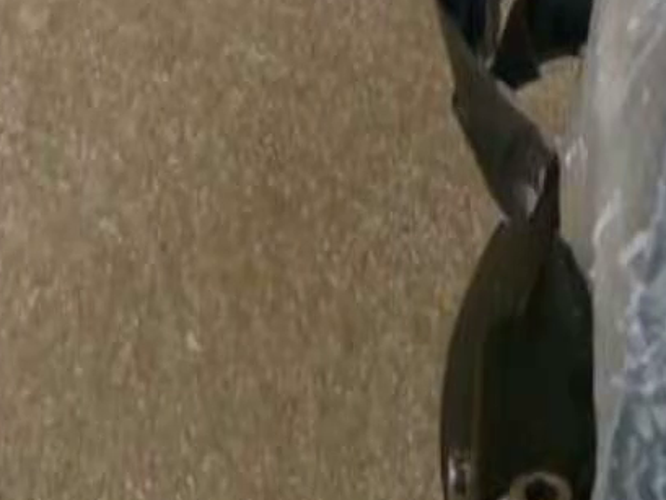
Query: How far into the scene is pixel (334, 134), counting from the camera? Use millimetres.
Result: 391
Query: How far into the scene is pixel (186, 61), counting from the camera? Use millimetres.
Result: 404
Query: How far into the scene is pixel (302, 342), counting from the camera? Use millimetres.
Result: 366
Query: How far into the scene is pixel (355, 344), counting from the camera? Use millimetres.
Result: 365
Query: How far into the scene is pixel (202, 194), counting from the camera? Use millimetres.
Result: 386
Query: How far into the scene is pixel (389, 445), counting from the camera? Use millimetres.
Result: 352
